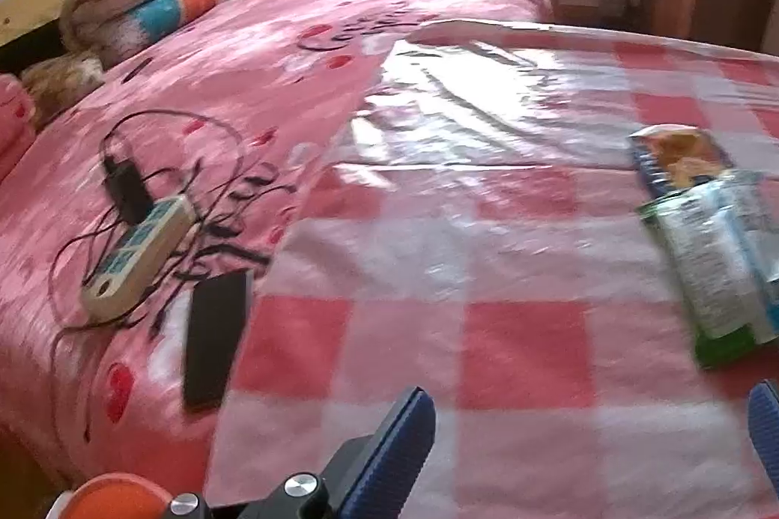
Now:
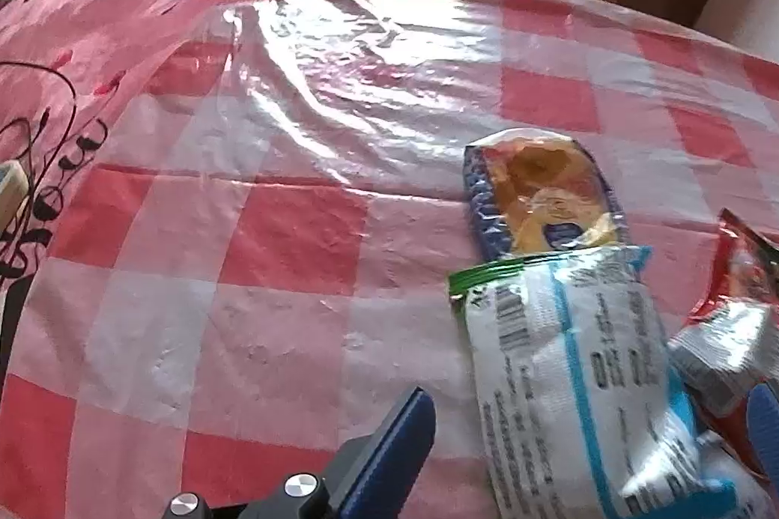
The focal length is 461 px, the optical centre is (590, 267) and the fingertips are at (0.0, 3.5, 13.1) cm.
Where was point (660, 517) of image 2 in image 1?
out of view
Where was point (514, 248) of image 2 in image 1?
[675, 188]
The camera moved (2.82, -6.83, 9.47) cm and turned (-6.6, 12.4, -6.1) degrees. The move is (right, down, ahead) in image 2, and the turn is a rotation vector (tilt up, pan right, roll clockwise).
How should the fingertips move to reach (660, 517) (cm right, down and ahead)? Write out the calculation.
In image 1: out of view, so can't triangulate
Depth ≈ 11.2 cm
Right of the camera ≈ 1.9 cm
Down from the camera ≈ 6.8 cm
Offset = (right, down, depth) − fingertips = (1.9, 6.8, 11.2) − (0.0, 3.5, 13.1) = (1.9, 3.3, -1.9) cm
Would the fingertips close on that exact spot? no
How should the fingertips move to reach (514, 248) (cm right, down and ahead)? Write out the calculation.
In image 1: (675, 188)
Lens distortion: small
Corrected for the turn = (675, 188) rotated by (6.6, -12.4, 6.1) degrees = (586, 138)
Shift in y = 138 − 248 = -110 px
Pixels from centre = 138 − 267 = -129 px
Depth = (focal length × move down − pixels from centre × move ahead) ÷ shift = (461 × (-6.83) − (-129) × 9.47) ÷ (-110) = (-3148.63 − (-1221.63)) ÷ (-110) = -1927 ÷ (-110) = 17.5 cm
Right of the camera = (x − centre x) × depth ÷ focal length = (514 − 590) × 17.5 ÷ 461 = -2.9 cm
Down from the camera = (y − centre y) × depth ÷ focal length = (248 − 267) × 17.5 ÷ 461 = -0.7 cm
Offset = (right, down, depth) − fingertips = (-2.9, -0.7, 17.5) − (0.0, 3.5, 13.1) = (-2.9, -4.2, 4.4) cm
Would the fingertips close on that exact spot? no
